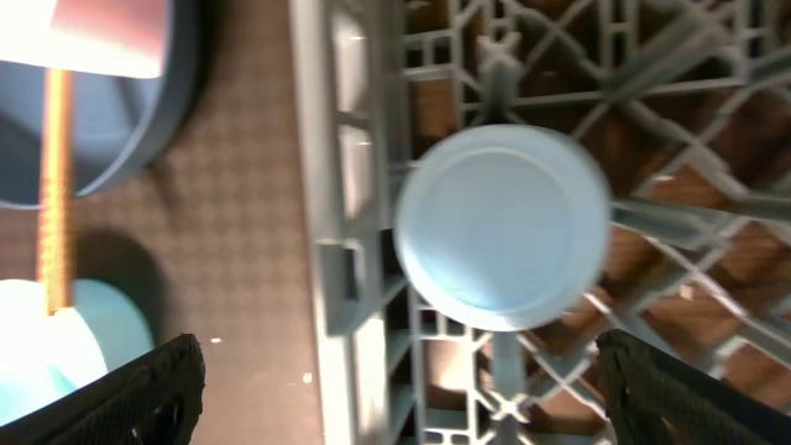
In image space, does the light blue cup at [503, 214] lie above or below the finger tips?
Above

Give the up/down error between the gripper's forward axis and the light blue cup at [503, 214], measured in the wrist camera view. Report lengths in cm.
Up: 2.9 cm

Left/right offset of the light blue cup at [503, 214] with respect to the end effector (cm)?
Right: 2.9 cm

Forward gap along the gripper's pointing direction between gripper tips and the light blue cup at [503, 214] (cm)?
2.4 cm

